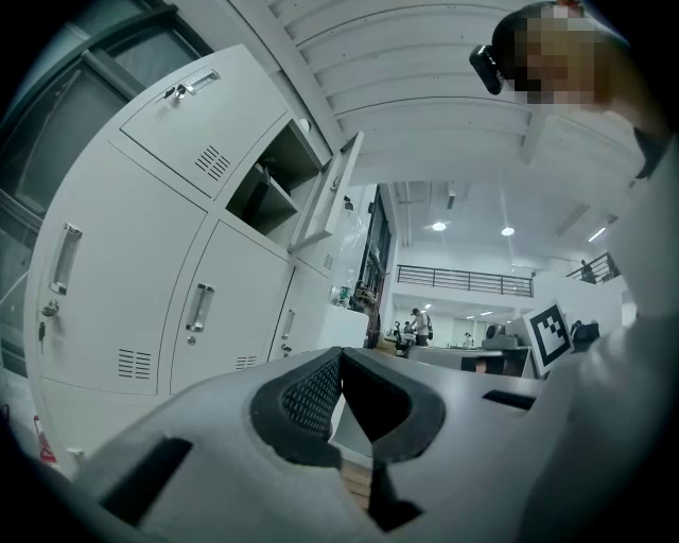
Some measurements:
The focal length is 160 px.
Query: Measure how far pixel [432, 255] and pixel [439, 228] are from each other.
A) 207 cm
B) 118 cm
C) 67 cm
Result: B)
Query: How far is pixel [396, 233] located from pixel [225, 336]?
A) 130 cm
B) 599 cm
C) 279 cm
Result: B)
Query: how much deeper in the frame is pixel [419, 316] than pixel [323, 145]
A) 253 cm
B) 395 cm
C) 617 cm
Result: B)
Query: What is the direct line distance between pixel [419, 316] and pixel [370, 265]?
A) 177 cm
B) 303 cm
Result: B)
